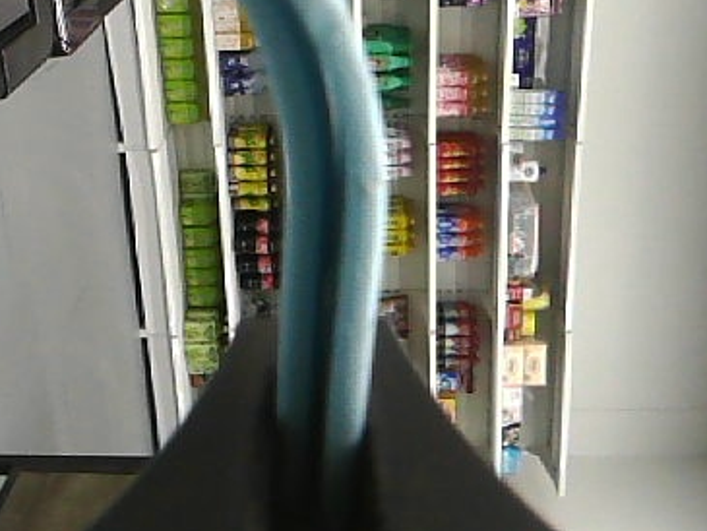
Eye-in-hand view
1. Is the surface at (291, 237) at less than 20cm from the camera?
Yes.
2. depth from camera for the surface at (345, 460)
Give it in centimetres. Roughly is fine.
Around 10cm.
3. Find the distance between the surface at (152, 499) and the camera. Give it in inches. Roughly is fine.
Around 3in.
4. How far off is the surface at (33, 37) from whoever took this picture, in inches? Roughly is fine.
Around 29in.
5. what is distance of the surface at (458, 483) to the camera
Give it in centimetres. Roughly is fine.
Around 8cm.
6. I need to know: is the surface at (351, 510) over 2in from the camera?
Yes.
